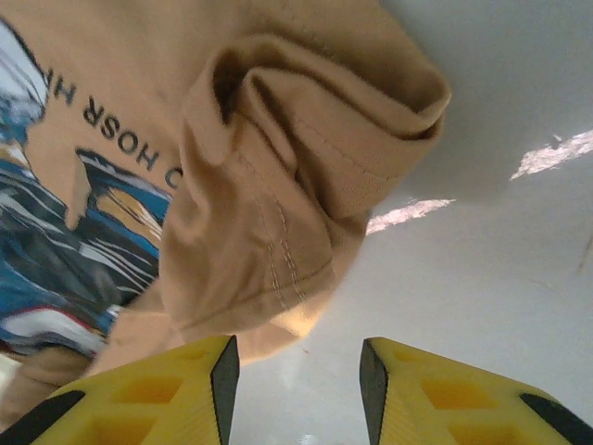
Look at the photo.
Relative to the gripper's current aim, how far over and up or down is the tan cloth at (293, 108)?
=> 0.2 cm to the left, 5.8 cm up.
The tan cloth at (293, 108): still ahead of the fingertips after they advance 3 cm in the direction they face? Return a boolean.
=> False
